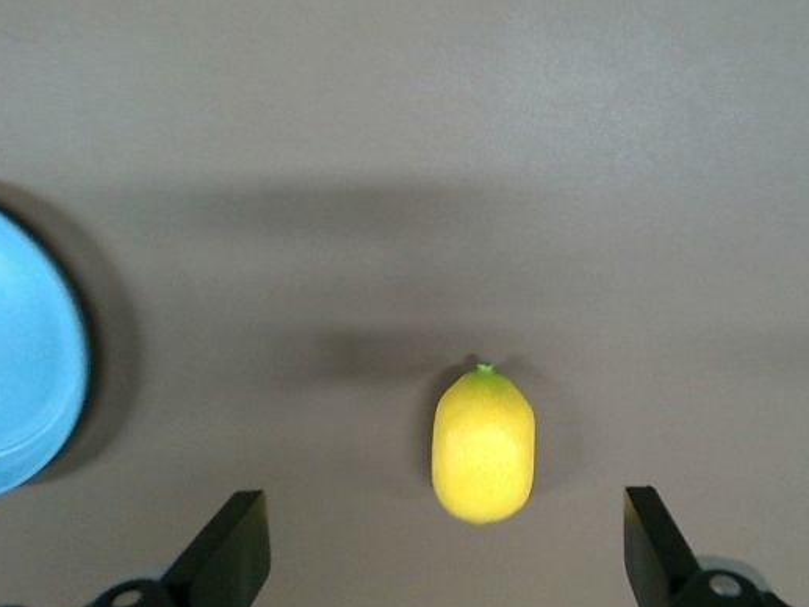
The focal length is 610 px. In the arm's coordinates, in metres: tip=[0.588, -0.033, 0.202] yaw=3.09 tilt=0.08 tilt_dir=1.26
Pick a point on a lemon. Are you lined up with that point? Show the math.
Lemon: pixel (485, 423)
Where the gripper would land: (472, 312)
Offset right in the picture ≈ 0.007 m
Offset up in the picture ≈ -0.044 m
Picture right, in the arm's axes = (cos(yaw), sin(yaw)) = (cos(3.09), sin(3.09)) = (-0.999, 0.052)
Picture up, in the arm's axes = (-sin(yaw), cos(yaw)) = (-0.052, -0.999)
Move = offset right × picture right + offset up × picture up = 0.007 × (-0.999, 0.052) + (-0.044) × (-0.052, -0.999) = (-0.005, 0.044) m
New position = tip + move = (0.588, -0.033) + (-0.005, 0.044) = (0.583, 0.011) m
Distance to move = √((-0.005)² + 0.044²) = 0.044 m
Lined up (within 0.02 m)? 0.044 ≥ 0.02, so no
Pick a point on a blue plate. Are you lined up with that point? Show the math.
Blue plate: pixel (36, 351)
Where the gripper would land: (472, 312)
Offset right in the picture ≈ -0.259 m
Offset up in the picture ≈ -0.018 m
Picture right, in the arm's axes = (cos(yaw), sin(yaw)) = (cos(3.09), sin(3.09)) = (-0.999, 0.052)
Picture up, in the arm's axes = (-sin(yaw), cos(yaw)) = (-0.052, -0.999)
Move = offset right × picture right + offset up × picture up = -0.259 × (-0.999, 0.052) + (-0.018) × (-0.052, -0.999) = (0.260, 0.005) m
New position = tip + move = (0.588, -0.033) + (0.260, 0.005) = (0.848, -0.028) m
Distance to move = √(0.260² + 0.005²) = 0.260 m
Lined up (within 0.02 m)? 0.260 ≥ 0.02, so no
